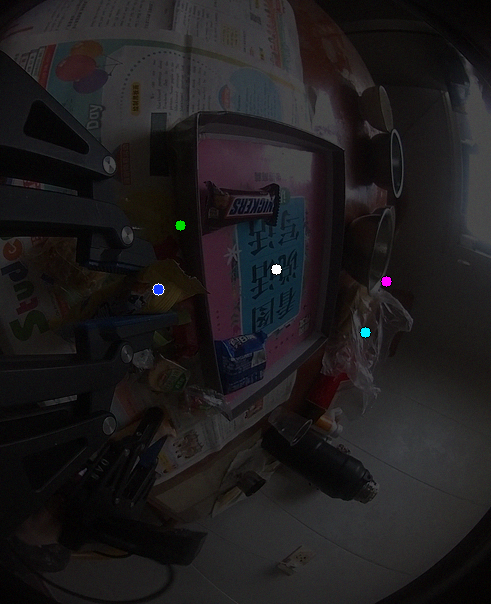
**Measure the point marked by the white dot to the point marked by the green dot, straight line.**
Roughly 13.3 centimetres

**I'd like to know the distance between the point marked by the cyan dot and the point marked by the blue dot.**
Roughly 42.9 centimetres

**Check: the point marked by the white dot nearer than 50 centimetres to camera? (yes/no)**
Yes

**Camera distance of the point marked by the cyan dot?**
Roughly 40.2 centimetres

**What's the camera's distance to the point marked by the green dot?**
Roughly 16.6 centimetres

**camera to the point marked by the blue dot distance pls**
Roughly 9.9 centimetres

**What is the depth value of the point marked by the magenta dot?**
Roughly 122.2 centimetres

